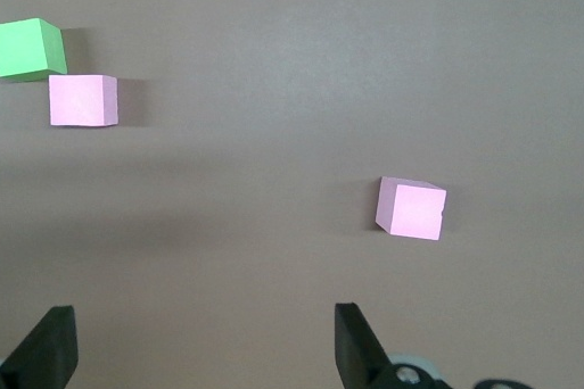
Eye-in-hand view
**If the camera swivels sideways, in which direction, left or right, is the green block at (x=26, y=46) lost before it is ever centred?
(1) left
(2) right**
(2)

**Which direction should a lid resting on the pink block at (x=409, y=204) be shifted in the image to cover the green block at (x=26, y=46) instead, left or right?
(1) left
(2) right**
(1)

